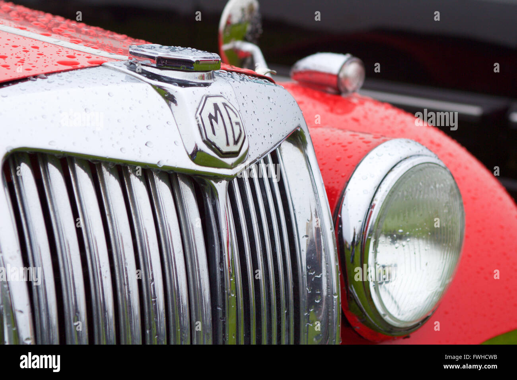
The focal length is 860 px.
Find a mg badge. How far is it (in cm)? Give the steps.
Location: (220, 125)
Endpoints: (207, 95), (234, 156)
Size in the image = sqrt((234 - 207)**2 + (156 - 95)**2) = 67 px
Actual size ~ 5.9 cm
Depth = focal length * actual size / size in the image = 860 * 5.9 / 67 = 75.7 cm
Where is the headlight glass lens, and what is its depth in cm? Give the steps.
Location: (414, 243)
Endpoints: (399, 326), (428, 162)
Size in the image = sqrt((428 - 399)**2 + (326 - 162)**2) = 167 px
Actual size ~ 17.2 cm
Depth = focal length * actual size / size in the image = 860 * 17.2 / 167 = 88.6 cm
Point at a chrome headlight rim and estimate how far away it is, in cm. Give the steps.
Location: (364, 223)
Endpoints: (360, 331), (389, 140)
Size in the image = sqrt((389 - 360)**2 + (331 - 140)**2) = 193 px
Actual size ~ 19.5 cm
Depth = focal length * actual size / size in the image = 860 * 19.5 / 193 = 86.9 cm
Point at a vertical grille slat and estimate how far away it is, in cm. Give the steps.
Location: (286, 251)
Endpoints: (273, 152), (294, 341)
Size in the image = sqrt((294 - 273)**2 + (341 - 152)**2) = 190 px
Actual size ~ 18.5 cm
Depth = focal length * actual size / size in the image = 860 * 18.5 / 190 = 83.7 cm
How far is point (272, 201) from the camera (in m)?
0.835
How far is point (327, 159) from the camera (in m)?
0.923
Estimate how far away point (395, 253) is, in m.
0.868
